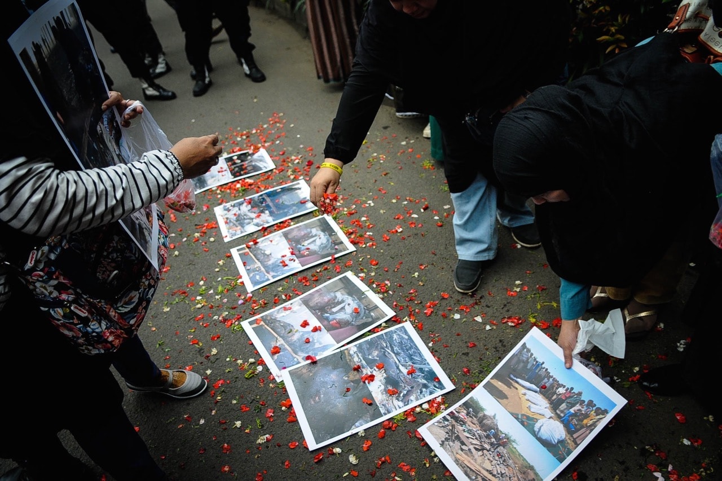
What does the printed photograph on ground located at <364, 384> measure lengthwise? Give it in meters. 0.42 m
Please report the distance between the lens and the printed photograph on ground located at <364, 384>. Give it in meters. 1.72 m
